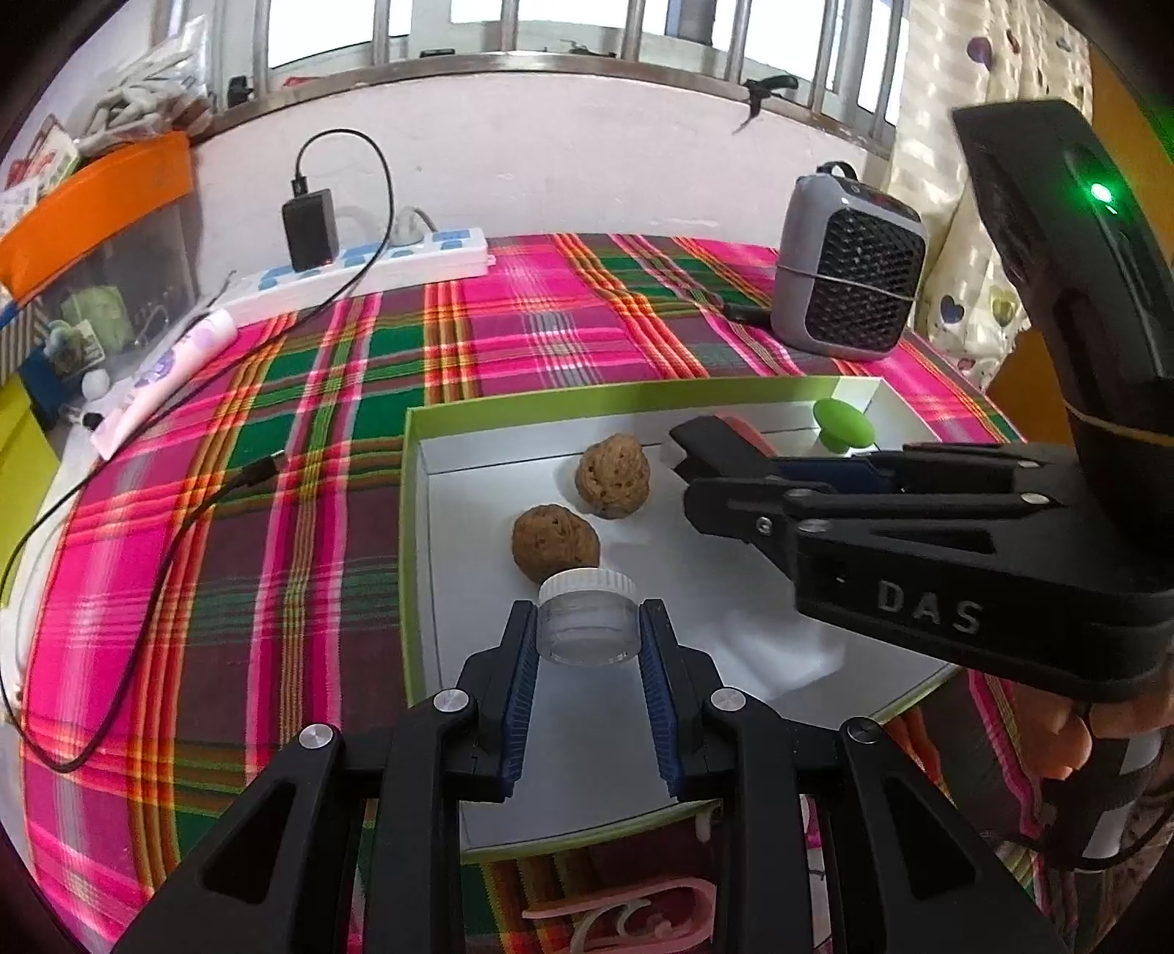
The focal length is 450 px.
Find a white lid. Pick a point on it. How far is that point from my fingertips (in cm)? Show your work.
Where the fingertips would meet: pixel (586, 616), depth ≈ 13.1 cm
White lid: pixel (588, 581), depth ≈ 11.1 cm
Forward = object depth − fingertip depth = 11.1 − 13.1 = -2.0 cm
Right of the fingertips ≈ 0.1 cm
Down from the fingertips ≈ -1.4 cm
Straight-line distance = √(forward² + right² + down²) = √((-2.0)² + 0.1² + (-1.4)²) = 2.4 cm
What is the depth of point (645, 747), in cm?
11.6
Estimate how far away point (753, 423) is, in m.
0.204
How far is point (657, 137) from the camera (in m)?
0.398
